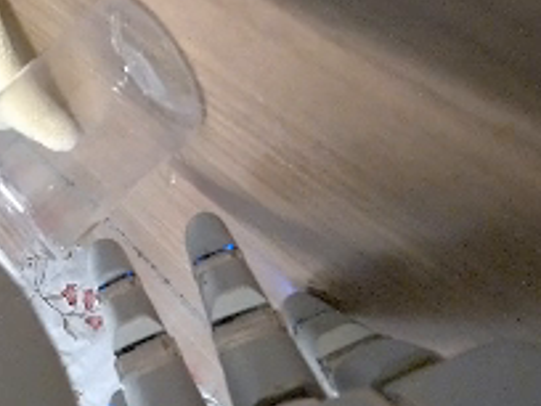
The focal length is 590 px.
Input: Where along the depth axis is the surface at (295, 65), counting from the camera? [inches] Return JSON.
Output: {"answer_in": 5.2}
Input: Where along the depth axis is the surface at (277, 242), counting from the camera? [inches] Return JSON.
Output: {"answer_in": 7.9}
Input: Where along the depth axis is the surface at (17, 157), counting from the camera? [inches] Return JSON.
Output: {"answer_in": 5.7}
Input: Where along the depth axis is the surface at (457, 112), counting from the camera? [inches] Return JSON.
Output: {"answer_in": 4.3}
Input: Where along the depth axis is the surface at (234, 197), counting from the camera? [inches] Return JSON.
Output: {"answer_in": 7.9}
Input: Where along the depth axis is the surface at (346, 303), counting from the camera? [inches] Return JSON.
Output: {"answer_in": 7.5}
